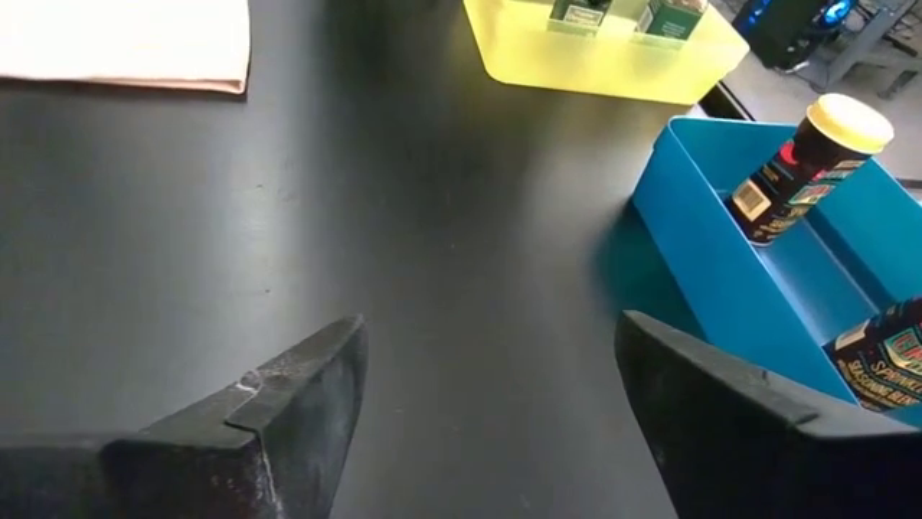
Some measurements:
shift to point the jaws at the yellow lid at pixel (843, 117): 9.2in right, 1.4in up
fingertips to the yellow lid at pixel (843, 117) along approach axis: 8.5in
